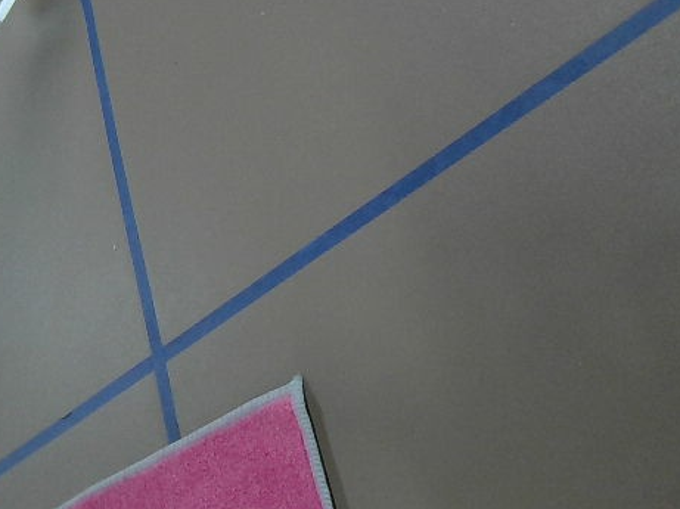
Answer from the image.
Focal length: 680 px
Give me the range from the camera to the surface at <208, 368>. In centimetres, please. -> That's 38.9 centimetres.
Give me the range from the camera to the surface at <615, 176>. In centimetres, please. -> That's 27.0 centimetres.
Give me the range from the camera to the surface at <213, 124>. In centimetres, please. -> That's 42.8 centimetres.
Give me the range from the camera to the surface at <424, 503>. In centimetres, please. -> That's 29.5 centimetres.
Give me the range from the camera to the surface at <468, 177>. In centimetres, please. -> That's 31.1 centimetres.
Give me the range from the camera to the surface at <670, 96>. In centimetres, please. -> That's 26.2 centimetres.
